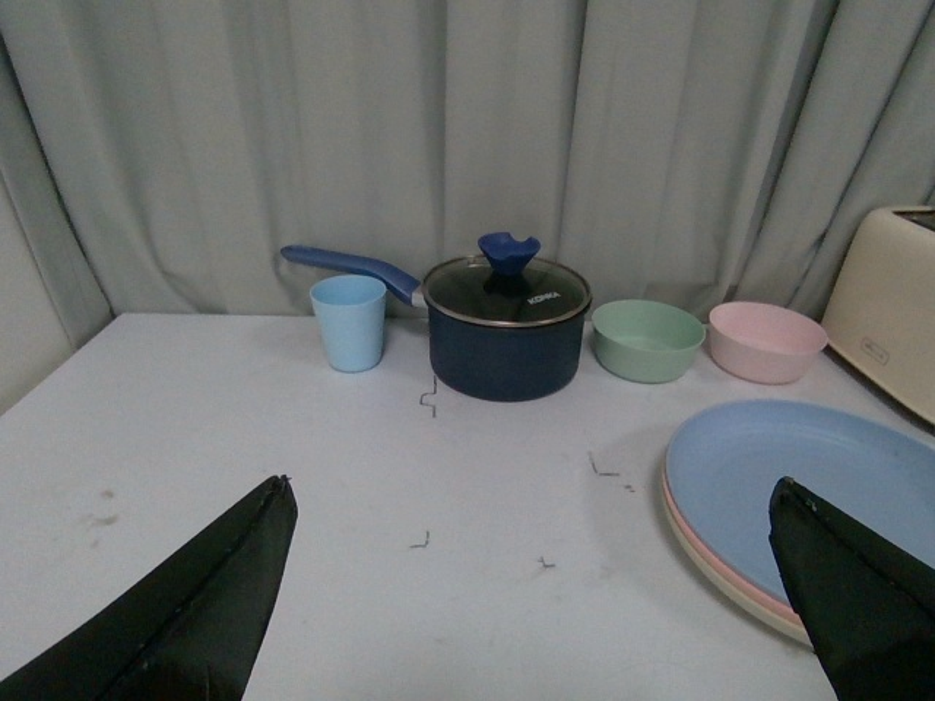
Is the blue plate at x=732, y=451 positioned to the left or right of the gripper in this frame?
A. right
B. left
A
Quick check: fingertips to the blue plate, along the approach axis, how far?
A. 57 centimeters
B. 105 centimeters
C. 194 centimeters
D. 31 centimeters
D
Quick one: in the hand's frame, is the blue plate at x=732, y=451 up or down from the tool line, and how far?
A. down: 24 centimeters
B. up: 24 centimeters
A
